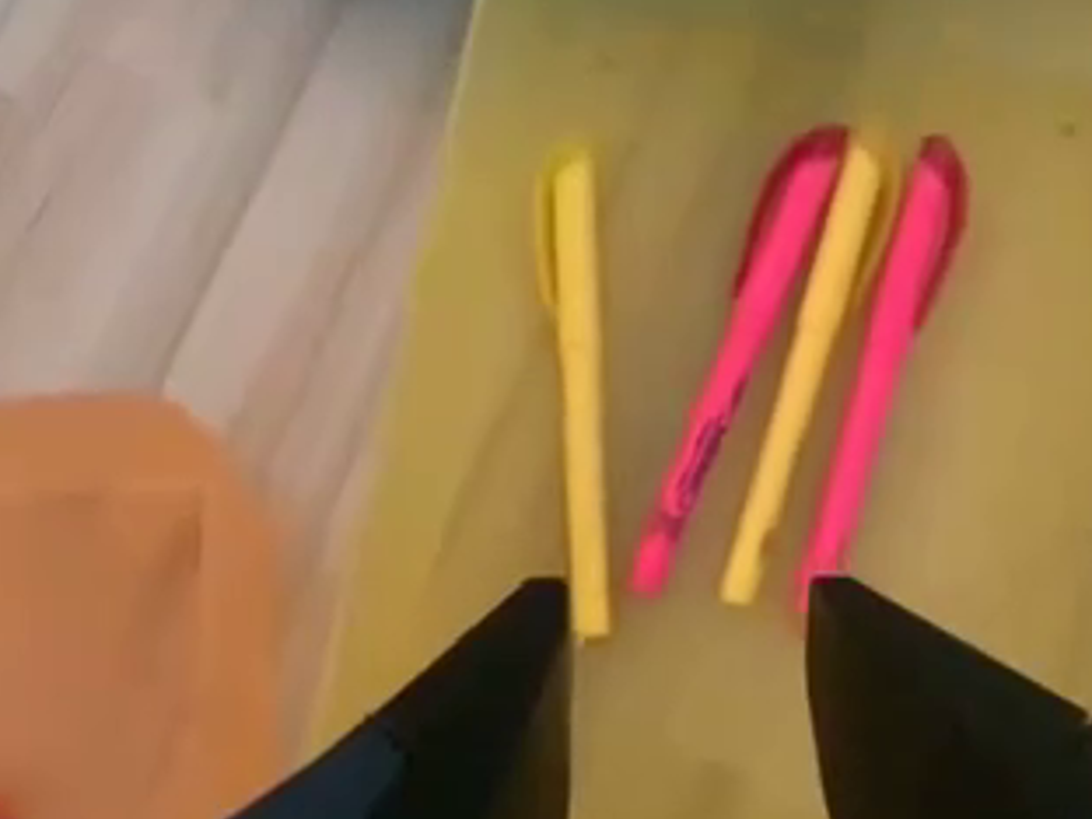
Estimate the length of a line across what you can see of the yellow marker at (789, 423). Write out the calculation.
Actual size ≈ 12.5 cm
Opposite edges: (737, 602), (869, 156)
Apparent size = sqrt((869 - 737)^2 + (602 - 156)^2) = 465 px
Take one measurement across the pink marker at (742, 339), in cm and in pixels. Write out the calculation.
Actual size ≈ 13.4 cm
Opposite edges: (648, 593), (822, 127)
Apparent size = sqrt((822 - 648)^2 + (593 - 127)^2) = 497 px
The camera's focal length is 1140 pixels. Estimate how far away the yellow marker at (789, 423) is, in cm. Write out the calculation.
Distance = focal length * actual size / apparent size = 1140 * 12.5 / 465 = 30.6 cm
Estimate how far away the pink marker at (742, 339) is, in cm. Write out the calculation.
Distance = focal length * actual size / apparent size = 1140 * 13.4 / 497 = 30.7 cm
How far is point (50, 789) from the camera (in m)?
0.288
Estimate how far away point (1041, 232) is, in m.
0.315
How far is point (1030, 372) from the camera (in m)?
0.306
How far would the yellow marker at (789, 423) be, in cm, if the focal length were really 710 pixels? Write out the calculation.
Distance = focal length * actual size / apparent size = 710 * 12.5 / 465 = 19.1 cm
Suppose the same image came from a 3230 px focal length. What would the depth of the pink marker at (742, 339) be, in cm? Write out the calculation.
Distance = focal length * actual size / apparent size = 3230 * 13.4 / 497 = 87.1 cm
